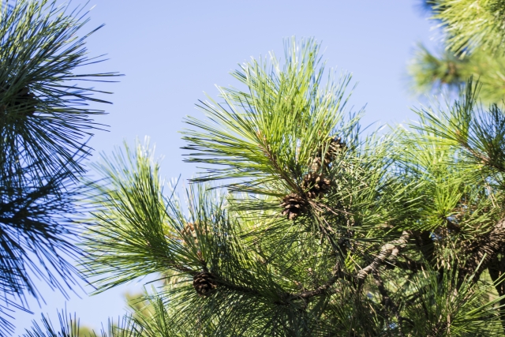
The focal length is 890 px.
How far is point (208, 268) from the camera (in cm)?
152.7
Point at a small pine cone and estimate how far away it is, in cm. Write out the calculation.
Position in the image: (330, 151)
Edges: (312, 166), (342, 140)
Size in pixels = √((342 - 312)² + (166 - 140)²) = 40 px
Actual size ≈ 6.5 cm
Distance from the camera = focal length × actual size / size in pixels = 890 × 6.5 / 40 = 144.6 cm
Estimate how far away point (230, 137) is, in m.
1.395
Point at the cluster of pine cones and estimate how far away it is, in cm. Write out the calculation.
Position in the image: (313, 179)
Edges: (288, 219), (340, 137)
Size in pixels = √((340 - 288)² + (219 - 137)²) = 97 px
Actual size ≈ 15.3 cm
Distance from the camera = focal length × actual size / size in pixels = 890 × 15.3 / 97 = 140.4 cm
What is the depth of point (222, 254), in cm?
149.3
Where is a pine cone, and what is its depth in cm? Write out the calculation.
Position in the image: (316, 185)
Edges: (301, 185), (331, 184)
Size in pixels = √((331 - 301)² + (185 - 184)²) = 30 px
Actual size ≈ 4.6 cm
Distance from the camera = focal length × actual size / size in pixels = 890 × 4.6 / 30 = 136.5 cm
